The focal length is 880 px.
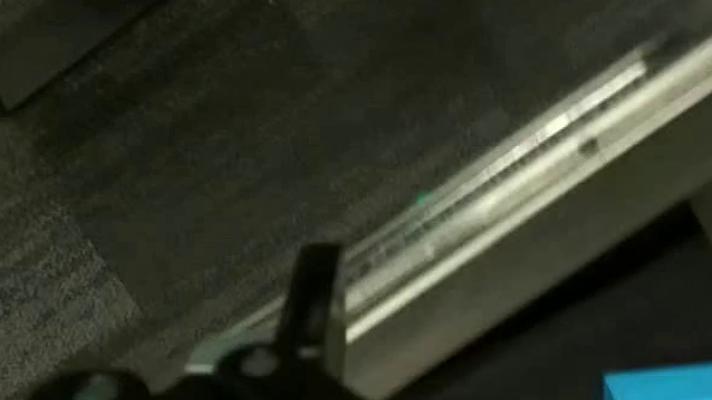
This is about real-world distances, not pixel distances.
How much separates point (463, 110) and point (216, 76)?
1.050 feet

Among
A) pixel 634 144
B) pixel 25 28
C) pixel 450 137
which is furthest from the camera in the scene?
pixel 450 137

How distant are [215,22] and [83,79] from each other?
18.1 cm

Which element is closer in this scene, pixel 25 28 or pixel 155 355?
pixel 25 28

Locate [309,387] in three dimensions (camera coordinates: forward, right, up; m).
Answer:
(0.109, -0.006, -0.023)

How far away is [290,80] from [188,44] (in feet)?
0.437

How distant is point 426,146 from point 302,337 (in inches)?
41.15

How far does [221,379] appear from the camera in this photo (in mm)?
113

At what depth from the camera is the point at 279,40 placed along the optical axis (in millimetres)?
1138

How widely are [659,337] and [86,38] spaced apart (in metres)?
0.947

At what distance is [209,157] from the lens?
1.163 m

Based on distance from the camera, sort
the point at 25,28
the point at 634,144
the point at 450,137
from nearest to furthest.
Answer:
the point at 634,144, the point at 25,28, the point at 450,137

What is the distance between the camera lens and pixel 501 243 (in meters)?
0.190

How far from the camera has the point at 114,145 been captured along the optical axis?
1.160m

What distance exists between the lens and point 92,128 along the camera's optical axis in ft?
3.793

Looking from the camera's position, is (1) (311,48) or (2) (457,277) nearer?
(2) (457,277)

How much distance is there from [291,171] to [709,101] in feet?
3.257

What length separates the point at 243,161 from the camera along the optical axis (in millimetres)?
1164

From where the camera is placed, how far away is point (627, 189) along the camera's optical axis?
190 mm

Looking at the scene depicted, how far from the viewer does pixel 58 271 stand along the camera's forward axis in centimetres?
118.8

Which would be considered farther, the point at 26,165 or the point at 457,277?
the point at 26,165

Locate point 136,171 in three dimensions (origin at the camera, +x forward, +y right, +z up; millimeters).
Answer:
(1165, -282, 35)

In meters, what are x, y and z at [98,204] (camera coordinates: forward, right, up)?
(1.173, -0.331, -0.006)
